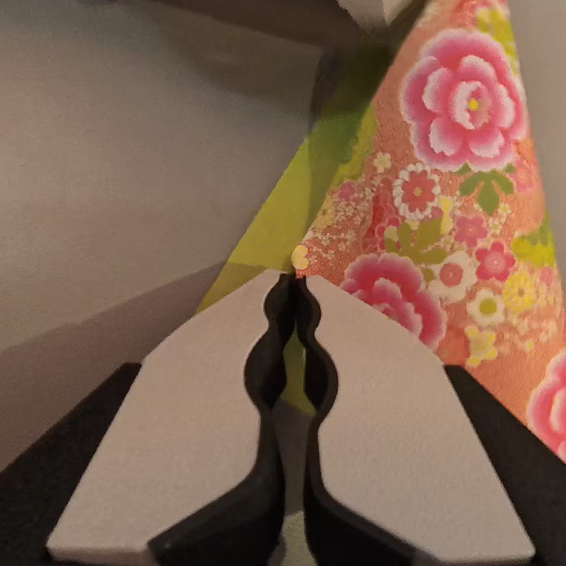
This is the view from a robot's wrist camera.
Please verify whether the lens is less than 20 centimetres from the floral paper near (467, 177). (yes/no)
Yes
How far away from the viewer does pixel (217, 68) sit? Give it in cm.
14.9 centimetres
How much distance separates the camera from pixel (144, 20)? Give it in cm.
14.5 centimetres
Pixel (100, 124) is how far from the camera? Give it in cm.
13.8 centimetres
